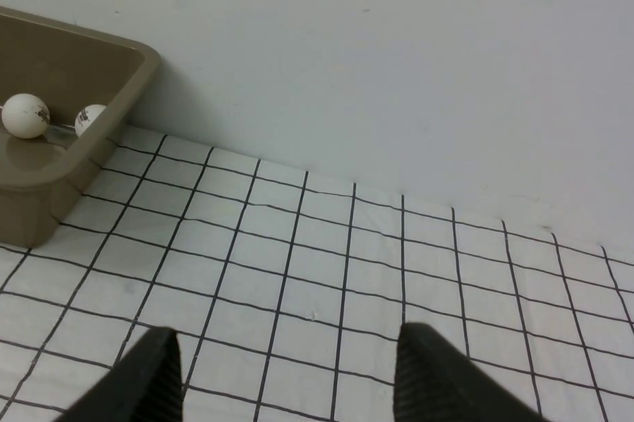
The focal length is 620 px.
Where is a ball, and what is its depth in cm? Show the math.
Pixel: (26, 112)
Edge pixels: (25, 94), (25, 138)
Size in pixels = 138 - 94 = 44 px
True size ~ 3.8 cm
Depth = focal length * true size / size in pixels = 620 * 3.8 / 44 = 53.5 cm
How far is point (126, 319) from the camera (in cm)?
43.0
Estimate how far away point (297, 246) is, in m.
0.52
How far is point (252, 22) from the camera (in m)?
0.53
